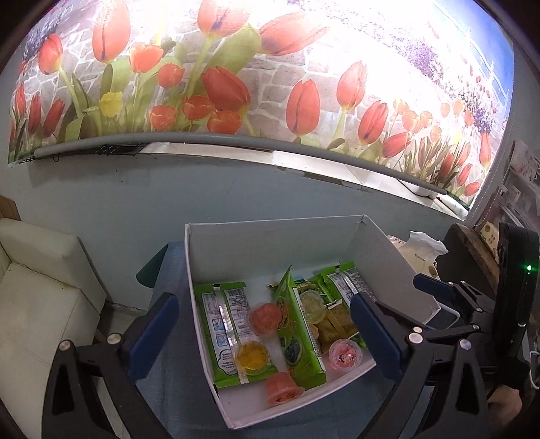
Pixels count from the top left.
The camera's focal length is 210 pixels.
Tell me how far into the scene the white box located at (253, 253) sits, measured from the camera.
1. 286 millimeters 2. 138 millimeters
1. 286 millimeters
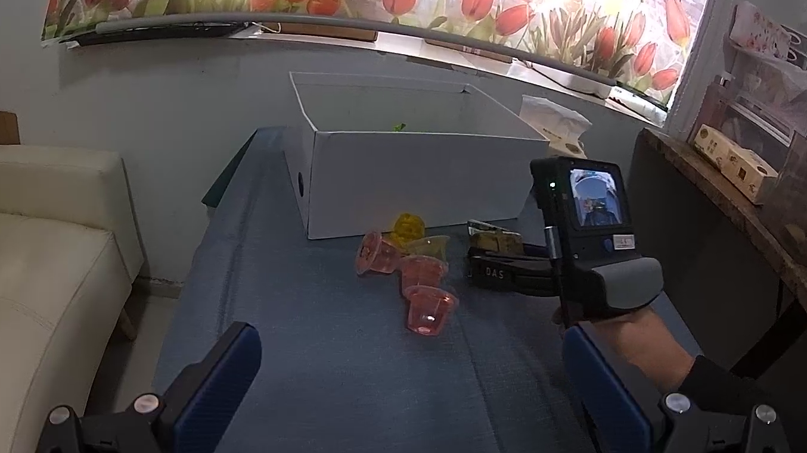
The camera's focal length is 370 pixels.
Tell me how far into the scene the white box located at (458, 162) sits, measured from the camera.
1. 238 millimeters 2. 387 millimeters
2. 387 millimeters
